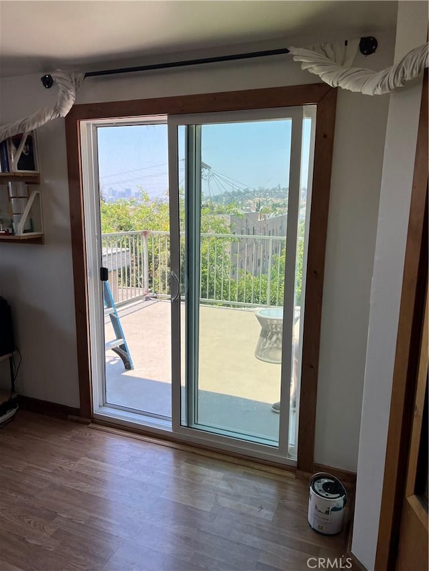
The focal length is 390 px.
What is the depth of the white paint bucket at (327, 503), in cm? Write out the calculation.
Opposite edges: (329, 474), (325, 535)
True span ≈ 29.4 cm
Span in the image = √((329 − 325)² + (535 − 474)²) = 61 px
Depth = focal length × true span ÷ span in the image = 390 × 29.4 ÷ 61 = 188.0 cm
